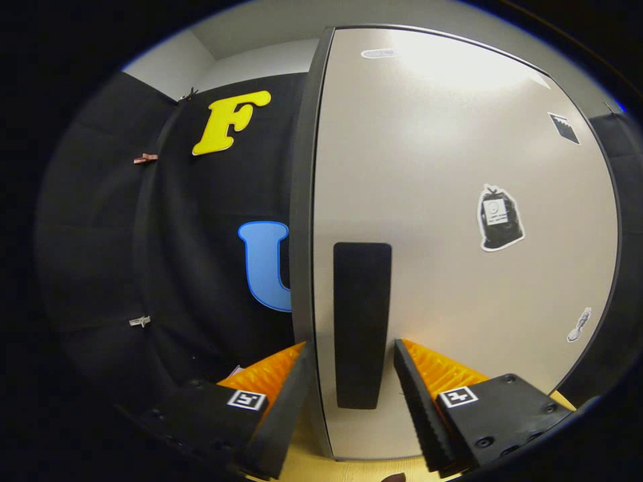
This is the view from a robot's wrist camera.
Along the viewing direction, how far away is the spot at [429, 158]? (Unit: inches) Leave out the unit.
4.5

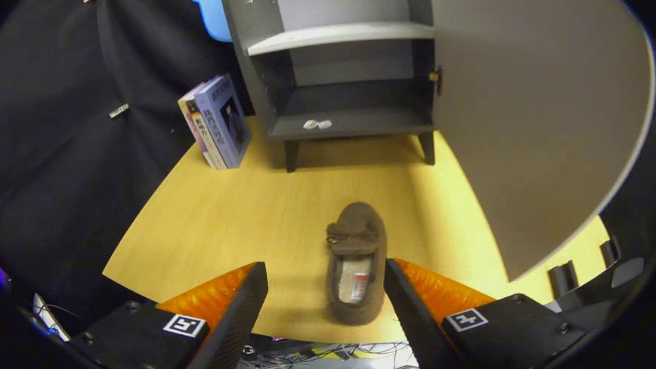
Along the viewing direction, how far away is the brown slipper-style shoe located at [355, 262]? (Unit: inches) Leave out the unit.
14.1

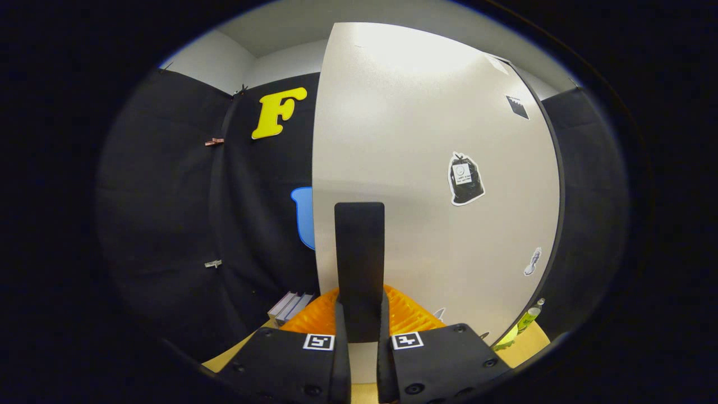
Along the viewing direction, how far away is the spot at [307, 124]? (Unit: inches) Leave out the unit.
27.7

